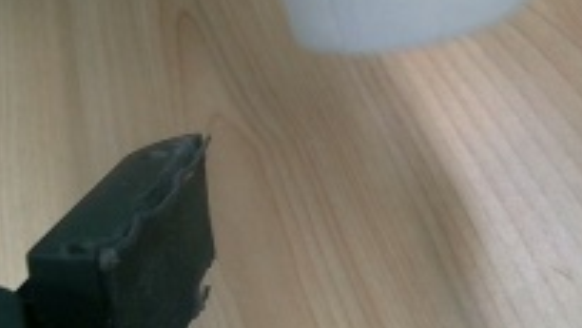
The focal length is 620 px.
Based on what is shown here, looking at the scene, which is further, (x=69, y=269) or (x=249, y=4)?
(x=249, y=4)

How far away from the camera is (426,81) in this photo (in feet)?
0.709

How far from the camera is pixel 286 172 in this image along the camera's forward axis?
210mm

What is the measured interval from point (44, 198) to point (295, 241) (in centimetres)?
9.3

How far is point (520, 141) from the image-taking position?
194 mm

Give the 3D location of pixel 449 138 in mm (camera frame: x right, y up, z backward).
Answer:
(53, 9, -202)

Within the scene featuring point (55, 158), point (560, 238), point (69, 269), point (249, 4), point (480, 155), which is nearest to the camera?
point (69, 269)

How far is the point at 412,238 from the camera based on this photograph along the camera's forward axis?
186mm

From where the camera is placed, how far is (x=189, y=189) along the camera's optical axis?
9.1 cm

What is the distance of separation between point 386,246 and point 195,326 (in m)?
0.061

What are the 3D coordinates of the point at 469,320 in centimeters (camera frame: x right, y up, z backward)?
(5.0, -4.4, -16.9)

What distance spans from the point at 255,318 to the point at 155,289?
0.361 feet

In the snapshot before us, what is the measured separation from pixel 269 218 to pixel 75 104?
0.321 feet

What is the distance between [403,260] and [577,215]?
5.4 centimetres

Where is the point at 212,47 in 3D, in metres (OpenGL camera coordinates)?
(-0.030, 0.046, -0.249)

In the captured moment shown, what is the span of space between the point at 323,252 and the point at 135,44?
0.412 feet

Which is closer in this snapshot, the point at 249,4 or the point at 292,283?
the point at 292,283

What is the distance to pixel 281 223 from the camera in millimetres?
200

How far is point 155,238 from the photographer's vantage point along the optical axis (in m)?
0.079

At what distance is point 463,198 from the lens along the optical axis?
0.189 meters

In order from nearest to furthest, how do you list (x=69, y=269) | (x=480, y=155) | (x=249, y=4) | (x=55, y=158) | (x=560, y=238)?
1. (x=69, y=269)
2. (x=560, y=238)
3. (x=480, y=155)
4. (x=55, y=158)
5. (x=249, y=4)

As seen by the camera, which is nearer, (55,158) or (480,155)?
(480,155)

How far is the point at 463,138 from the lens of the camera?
20.0 cm
